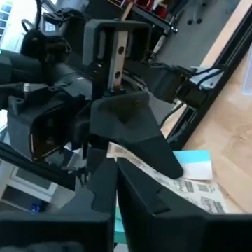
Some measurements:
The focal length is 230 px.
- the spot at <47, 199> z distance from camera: 445.4 cm
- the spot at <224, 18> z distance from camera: 268.6 cm
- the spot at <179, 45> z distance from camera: 361.9 cm
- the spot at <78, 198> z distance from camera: 6.4 cm
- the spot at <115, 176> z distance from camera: 8.3 cm
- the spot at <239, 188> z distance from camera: 40.9 cm
